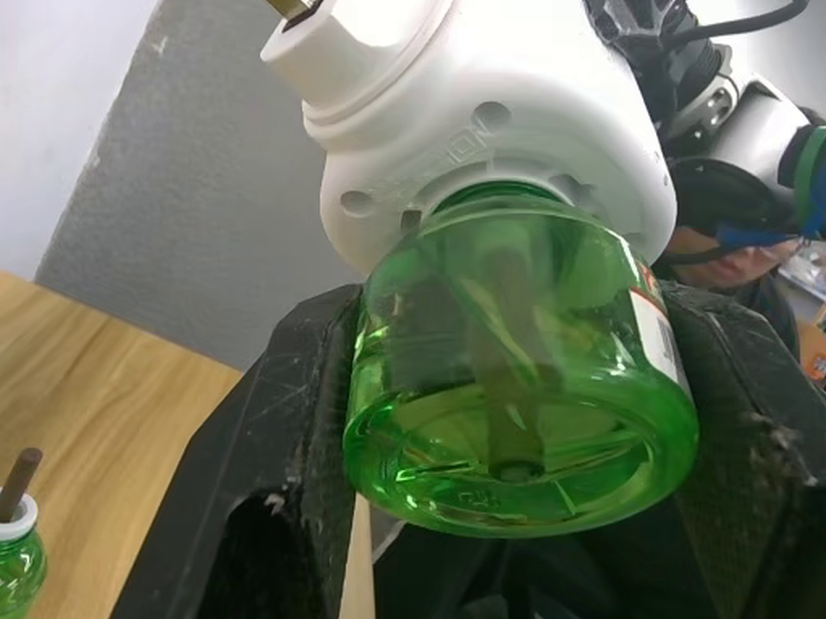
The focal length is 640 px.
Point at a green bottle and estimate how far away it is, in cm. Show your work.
Position in the image: (522, 408)
Edge pixels: (354, 359), (678, 359)
Span in the image = 678 - 354 = 324 px
Actual span ≈ 3.6 cm
Distance from the camera = focal length · actual span / span in the image = 640 · 3.6 / 324 = 7.1 cm
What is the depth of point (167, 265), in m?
0.679
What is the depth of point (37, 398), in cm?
35.7
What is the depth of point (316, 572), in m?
0.062
